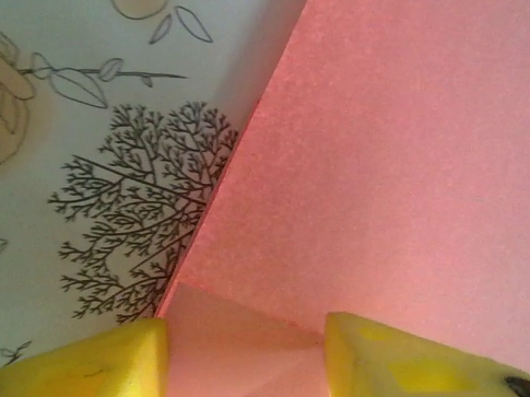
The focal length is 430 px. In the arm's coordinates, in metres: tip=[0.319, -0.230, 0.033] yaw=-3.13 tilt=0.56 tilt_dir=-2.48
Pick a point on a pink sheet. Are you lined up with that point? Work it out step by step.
Pink sheet: at (403, 190)
Going straight down, the gripper lands at: (224, 314)
Error right in the image ≈ 0.049 m
Error up in the image ≈ 0.028 m
Image right, in the arm's axes = (cos(yaw), sin(yaw)) = (cos(-3.13), sin(-3.13)) = (-1.000, -0.012)
Image up, in the arm's axes = (-sin(yaw), cos(yaw)) = (0.012, -1.000)
Move = error right × image right + error up × image up = 0.049 × (-1.000, -0.012) + 0.028 × (0.012, -1.000) = (-0.049, -0.029) m
Goal = tip + move = (0.319, -0.230) + (-0.049, -0.029) = (0.270, -0.259) m
Length of the move = √((-0.049)² + (-0.029)²) = 0.057 m
Lined up (within 0.02 m)? 0.057 ≥ 0.02, so no
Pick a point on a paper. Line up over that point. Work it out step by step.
Paper: at (58, 48)
Going straight down, the gripper lands at: (224, 314)
Error right in the image ≈ -0.033 m
Error up in the image ≈ 0.062 m
Image right, in the arm's axes = (cos(yaw), sin(yaw)) = (cos(-3.13), sin(-3.13)) = (-1.000, -0.012)
Image up, in the arm's axes = (-sin(yaw), cos(yaw)) = (0.012, -1.000)
Move = error right × image right + error up × image up = -0.033 × (-1.000, -0.012) + 0.062 × (0.012, -1.000) = (0.034, -0.062) m
Goal = tip + move = (0.319, -0.230) + (0.034, -0.062) = (0.353, -0.292) m
Length of the move = √(0.034² + (-0.062)²) = 0.071 m
Lined up before moving (within 0.02 m)? 0.071 ≥ 0.02, so no
